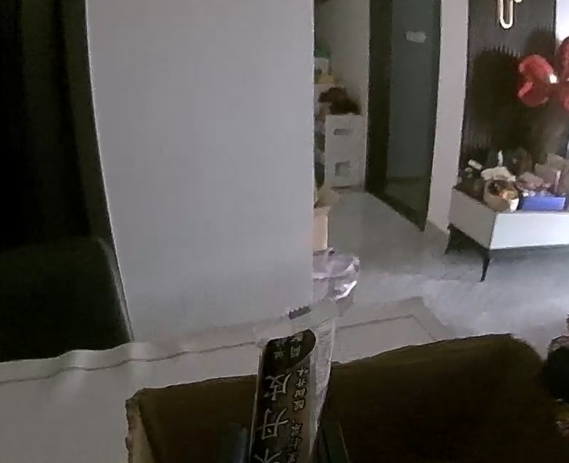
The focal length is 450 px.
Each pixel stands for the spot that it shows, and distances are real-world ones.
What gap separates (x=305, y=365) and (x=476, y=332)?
1.851m

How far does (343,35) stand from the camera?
3.552m

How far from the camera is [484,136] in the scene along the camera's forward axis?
90.25 inches

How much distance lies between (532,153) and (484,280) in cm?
84.9

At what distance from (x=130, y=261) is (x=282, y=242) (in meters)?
0.462

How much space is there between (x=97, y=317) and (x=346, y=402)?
393mm

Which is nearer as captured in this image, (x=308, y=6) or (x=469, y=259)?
(x=308, y=6)

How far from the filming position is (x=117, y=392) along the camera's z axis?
0.420 m

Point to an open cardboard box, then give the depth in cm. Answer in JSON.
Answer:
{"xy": [467, 382], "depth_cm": 25.2}

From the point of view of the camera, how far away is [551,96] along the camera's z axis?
6.877 feet

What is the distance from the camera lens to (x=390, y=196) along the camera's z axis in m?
3.305

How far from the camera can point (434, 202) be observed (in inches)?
102.70

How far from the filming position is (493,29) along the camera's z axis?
204.5 centimetres

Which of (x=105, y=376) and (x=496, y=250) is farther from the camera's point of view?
(x=496, y=250)

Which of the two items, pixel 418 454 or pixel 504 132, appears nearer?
pixel 418 454

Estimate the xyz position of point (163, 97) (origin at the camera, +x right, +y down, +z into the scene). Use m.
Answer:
(-0.314, -0.365, 1.122)

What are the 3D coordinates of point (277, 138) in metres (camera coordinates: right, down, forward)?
(-0.018, -0.267, 1.256)

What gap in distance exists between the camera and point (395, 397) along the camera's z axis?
0.793ft
